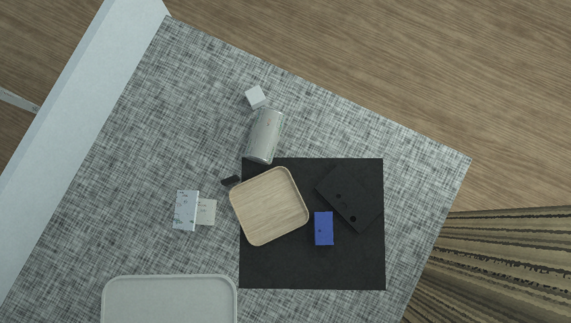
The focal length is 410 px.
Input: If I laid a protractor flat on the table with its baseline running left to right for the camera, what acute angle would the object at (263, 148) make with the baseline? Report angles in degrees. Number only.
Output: 73
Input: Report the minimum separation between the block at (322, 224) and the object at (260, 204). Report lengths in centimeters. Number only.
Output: 1
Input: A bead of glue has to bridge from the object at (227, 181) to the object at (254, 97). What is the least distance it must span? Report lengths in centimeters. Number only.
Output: 16
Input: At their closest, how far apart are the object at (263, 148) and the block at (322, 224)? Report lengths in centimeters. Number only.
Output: 15
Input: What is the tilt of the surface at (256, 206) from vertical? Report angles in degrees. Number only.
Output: 90
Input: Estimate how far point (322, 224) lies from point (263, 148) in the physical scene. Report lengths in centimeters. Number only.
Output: 21
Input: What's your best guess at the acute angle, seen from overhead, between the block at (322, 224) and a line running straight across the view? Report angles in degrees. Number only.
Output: 89
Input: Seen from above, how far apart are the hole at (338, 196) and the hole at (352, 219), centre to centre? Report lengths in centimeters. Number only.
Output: 6
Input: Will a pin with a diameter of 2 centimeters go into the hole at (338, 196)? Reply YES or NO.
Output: NO.
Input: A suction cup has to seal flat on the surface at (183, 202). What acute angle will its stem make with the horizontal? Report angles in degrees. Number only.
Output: 47
